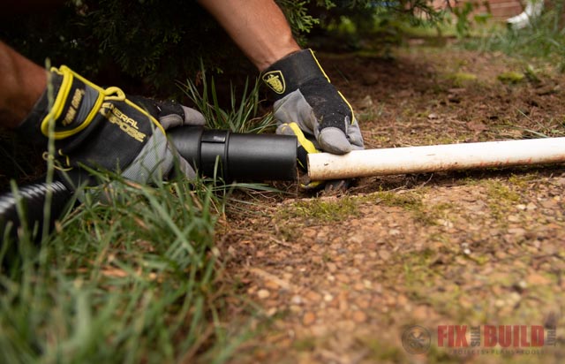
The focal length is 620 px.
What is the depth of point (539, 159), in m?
0.837
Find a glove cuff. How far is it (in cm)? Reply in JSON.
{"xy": [63, 106], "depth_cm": 75.1}
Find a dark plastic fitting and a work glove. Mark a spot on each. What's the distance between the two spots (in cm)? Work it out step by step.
Dark plastic fitting: at (237, 154), depth ≈ 84.6 cm
Work glove: at (107, 131), depth ≈ 79.7 cm
Offset in the image plane ≈ 16.7 cm
Depth offset = 84.6 - 79.7 = 4.9 cm
Total distance = sqrt(offset in the image plane^2 + depth offset^2) = sqrt(16.7^2 + 4.9^2) = 17.4 cm
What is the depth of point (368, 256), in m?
0.709
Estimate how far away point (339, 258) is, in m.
0.710
